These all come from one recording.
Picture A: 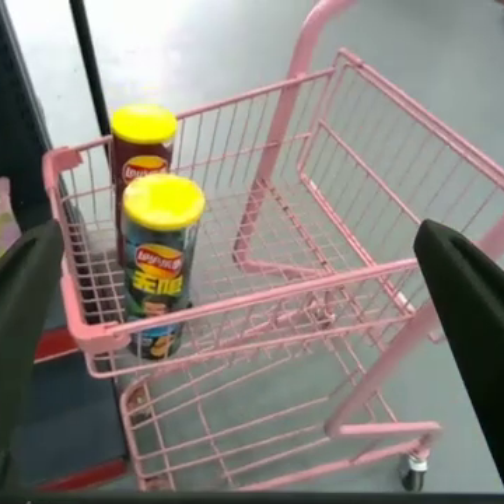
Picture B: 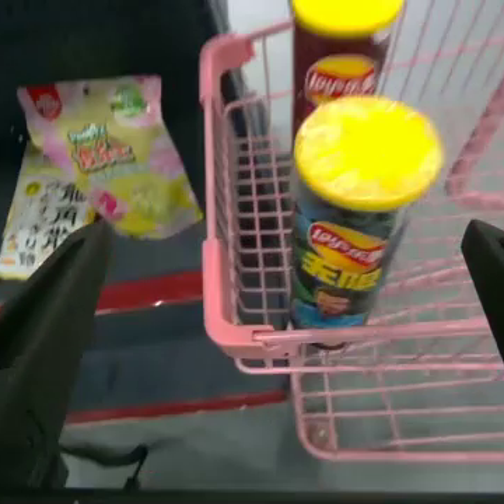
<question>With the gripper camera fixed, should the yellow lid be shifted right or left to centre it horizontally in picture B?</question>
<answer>left</answer>
